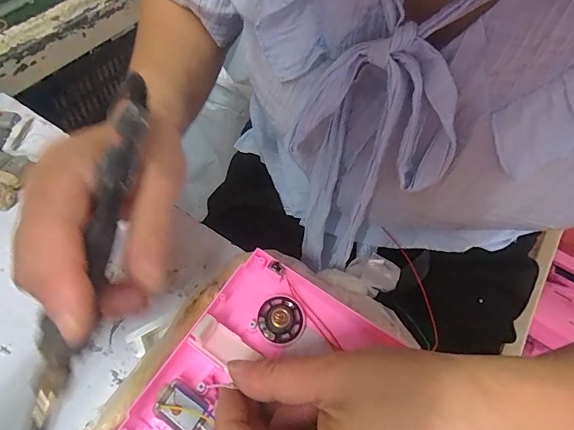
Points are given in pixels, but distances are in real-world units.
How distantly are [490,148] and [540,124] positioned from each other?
25 millimetres

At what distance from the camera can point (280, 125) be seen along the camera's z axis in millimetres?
294

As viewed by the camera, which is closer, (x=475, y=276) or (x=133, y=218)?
(x=133, y=218)

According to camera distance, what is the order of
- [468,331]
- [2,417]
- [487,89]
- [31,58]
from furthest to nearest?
[31,58]
[468,331]
[2,417]
[487,89]

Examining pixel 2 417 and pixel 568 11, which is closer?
pixel 568 11

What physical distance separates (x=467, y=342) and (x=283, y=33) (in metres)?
0.316

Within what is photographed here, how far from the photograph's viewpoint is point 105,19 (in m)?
0.470

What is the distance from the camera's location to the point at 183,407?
20.8 centimetres

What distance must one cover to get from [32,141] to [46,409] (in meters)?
0.293

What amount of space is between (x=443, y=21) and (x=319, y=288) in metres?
0.172

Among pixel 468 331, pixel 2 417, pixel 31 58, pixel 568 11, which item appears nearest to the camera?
pixel 568 11

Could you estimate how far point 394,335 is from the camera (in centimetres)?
25.1

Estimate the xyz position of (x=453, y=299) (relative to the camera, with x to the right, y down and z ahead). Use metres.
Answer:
(0.159, 0.079, 0.382)

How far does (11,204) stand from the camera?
30.5 cm

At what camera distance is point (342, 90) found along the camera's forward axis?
214mm

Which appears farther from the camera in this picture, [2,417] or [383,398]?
[2,417]

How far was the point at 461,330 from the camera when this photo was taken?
372 millimetres

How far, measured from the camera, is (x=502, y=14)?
6.77 inches

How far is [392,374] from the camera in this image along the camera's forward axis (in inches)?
6.68

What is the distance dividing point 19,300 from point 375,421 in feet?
0.841

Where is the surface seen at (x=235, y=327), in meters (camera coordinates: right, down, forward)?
(-0.033, 0.071, 0.246)

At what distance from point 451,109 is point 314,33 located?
3.57 inches

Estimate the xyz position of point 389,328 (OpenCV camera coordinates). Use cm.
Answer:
(6.5, 7.2, 25.5)
